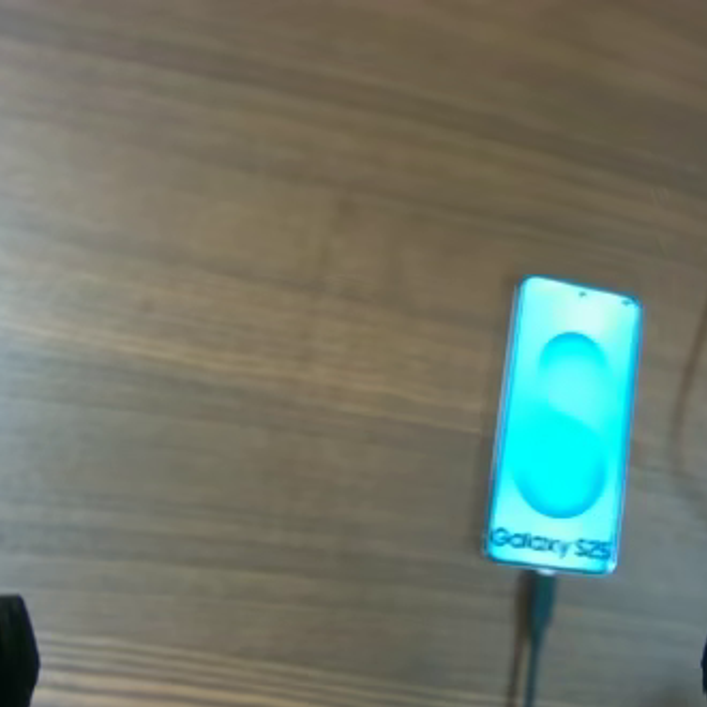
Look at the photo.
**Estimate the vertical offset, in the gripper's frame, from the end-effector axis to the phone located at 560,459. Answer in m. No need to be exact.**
0.11 m down

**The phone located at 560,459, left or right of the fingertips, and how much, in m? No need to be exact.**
0.09 m to the right

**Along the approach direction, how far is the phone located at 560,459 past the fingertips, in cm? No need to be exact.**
23 cm

